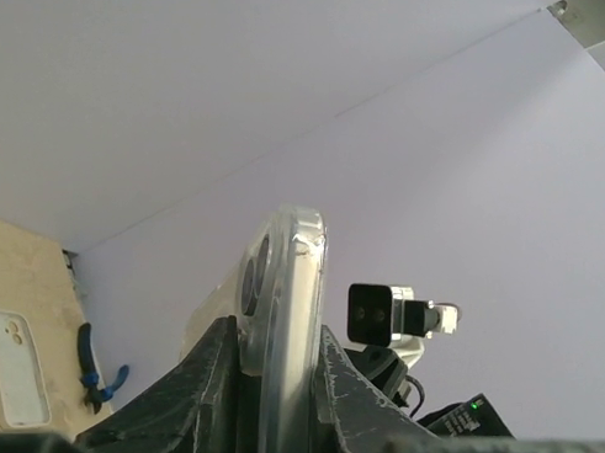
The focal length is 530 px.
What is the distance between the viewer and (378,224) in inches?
33.56

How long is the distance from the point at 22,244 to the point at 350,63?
1.850 feet

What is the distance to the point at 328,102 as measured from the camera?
873mm

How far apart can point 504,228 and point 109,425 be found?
0.804m

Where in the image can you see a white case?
(14,367)

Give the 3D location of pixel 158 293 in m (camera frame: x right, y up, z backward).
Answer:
(-0.248, -0.116, -0.907)

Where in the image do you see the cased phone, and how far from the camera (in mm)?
(282,339), 105 mm

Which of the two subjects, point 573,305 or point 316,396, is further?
point 573,305

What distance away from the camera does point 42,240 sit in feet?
2.770

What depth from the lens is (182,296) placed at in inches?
35.26

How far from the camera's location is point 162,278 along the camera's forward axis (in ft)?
2.998

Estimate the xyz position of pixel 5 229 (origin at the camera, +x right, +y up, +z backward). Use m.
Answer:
(-0.430, -0.005, -0.765)

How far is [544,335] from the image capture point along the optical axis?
29.45 inches

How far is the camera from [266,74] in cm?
74.9

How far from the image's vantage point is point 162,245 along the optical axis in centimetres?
93.2

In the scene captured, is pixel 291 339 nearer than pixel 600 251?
Yes

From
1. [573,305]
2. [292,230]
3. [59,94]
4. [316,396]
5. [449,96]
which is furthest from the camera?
[449,96]

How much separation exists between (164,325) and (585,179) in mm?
710

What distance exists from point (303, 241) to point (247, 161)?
2.714 feet
